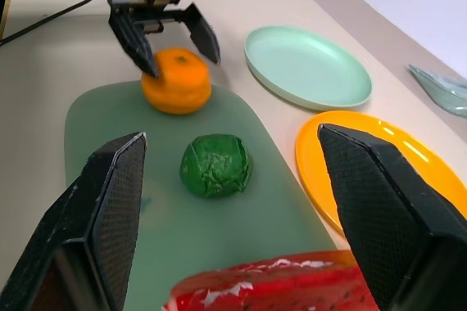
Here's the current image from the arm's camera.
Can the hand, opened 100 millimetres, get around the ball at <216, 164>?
Yes

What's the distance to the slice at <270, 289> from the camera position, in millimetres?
173 millimetres

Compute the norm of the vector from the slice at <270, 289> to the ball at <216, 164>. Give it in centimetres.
11.1 centimetres

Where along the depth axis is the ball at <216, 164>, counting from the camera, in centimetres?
26.6 centimetres

